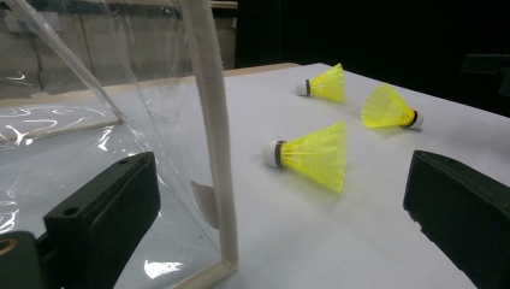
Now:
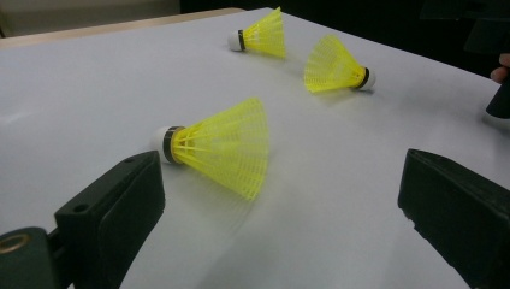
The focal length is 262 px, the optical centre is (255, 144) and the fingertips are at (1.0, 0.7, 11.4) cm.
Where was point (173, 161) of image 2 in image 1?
[280, 165]
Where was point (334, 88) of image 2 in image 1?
[388, 126]
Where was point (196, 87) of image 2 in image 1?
[278, 120]
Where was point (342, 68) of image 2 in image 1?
[394, 110]
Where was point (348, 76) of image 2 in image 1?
[399, 116]
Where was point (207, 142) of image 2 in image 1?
[306, 152]
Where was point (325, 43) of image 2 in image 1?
[380, 91]
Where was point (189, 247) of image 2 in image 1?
[299, 217]
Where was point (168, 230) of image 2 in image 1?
[283, 206]
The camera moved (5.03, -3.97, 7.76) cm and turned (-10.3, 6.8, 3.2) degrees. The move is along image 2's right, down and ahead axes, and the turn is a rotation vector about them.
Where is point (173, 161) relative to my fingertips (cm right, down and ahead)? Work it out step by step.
In image 1: (280, 165)
Lens distortion: small
Without the rotation = (280, 165) rotated by (10.3, -6.8, -3.2) degrees = (249, 117)
Parallax in x = 249 - 173 = 76 px
Pixels from centre = 249 - 255 = -6 px
Depth = (focal length × move right - pixels from centre × move ahead) / parallax = (262 × 5.03 - (-6) × 7.76) / 76 = (1317.86 - (-46.56)) / 76 = 1364.42 / 76 = 18.0 cm
Right of the camera = (x - centre x) × depth / focal length = (173 - 255) × 18.0 / 262 = -5.6 cm
Down from the camera = (y - centre y) × depth / focal length = (161 - 144) × 18.0 / 262 = 1.2 cm
From the fingertips = (right, down, depth) - fingertips = (-5.6, 1.2, 18.0) - (1.0, 0.7, 11.4) = (-6.6, 0.5, 6.6) cm
Between the fingers? no
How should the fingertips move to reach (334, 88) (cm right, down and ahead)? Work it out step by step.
In image 1: (388, 126)
Lens distortion: small
Without the rotation = (388, 126) rotated by (10.3, -6.8, -3.2) degrees = (352, 73)
Parallax in x = 352 - 334 = 18 px
Pixels from centre = 352 - 255 = 97 px
Depth = (focal length × move right - pixels from centre × move ahead) / parallax = (262 × 5.03 - 97 × 7.76) / 18 = (1317.86 - 752.72) / 18 = 565.14 / 18 = 31.4 cm
Right of the camera = (x - centre x) × depth / focal length = (334 - 255) × 31.4 / 262 = 9.5 cm
Down from the camera = (y - centre y) × depth / focal length = (88 - 144) × 31.4 / 262 = -6.7 cm
From the fingertips = (right, down, depth) - fingertips = (9.5, -6.7, 31.4) - (1.0, 0.7, 11.4) = (8.5, -7.4, 20.0) cm
Between the fingers? no
